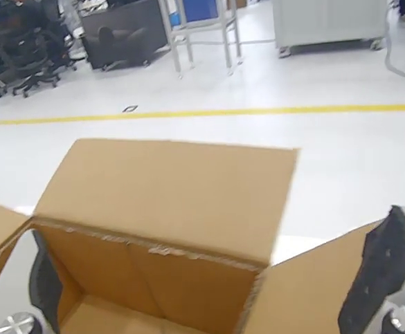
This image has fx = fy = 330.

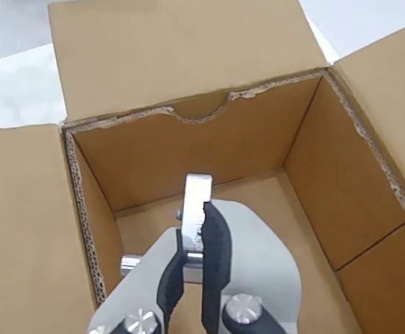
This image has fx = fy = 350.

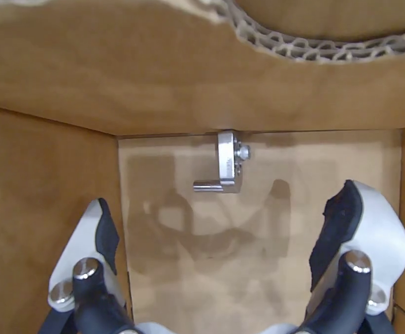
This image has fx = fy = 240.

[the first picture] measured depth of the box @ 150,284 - 0.370 metres
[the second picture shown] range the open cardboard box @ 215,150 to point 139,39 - 0.121 metres
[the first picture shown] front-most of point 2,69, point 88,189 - Point 88,189
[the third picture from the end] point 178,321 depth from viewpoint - 0.401 metres
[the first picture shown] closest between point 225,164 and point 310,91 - Point 225,164
